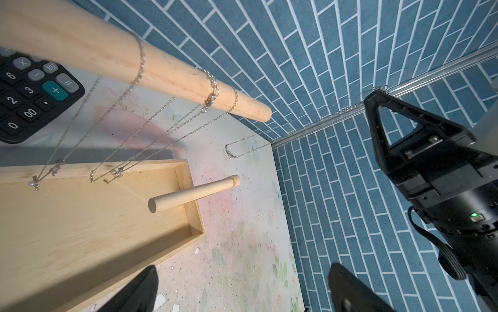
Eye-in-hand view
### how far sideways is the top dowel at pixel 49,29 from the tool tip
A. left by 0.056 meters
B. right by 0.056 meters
A

